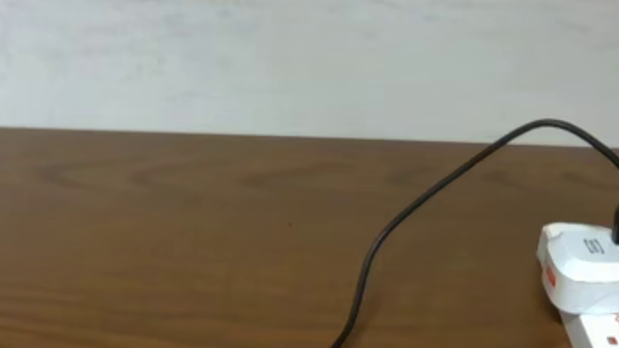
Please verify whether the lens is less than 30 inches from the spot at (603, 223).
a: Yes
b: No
a
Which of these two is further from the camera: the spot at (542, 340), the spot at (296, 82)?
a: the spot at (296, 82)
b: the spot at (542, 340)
a
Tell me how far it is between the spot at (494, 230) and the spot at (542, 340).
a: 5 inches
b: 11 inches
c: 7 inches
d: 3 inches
a
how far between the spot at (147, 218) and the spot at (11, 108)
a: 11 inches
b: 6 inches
a
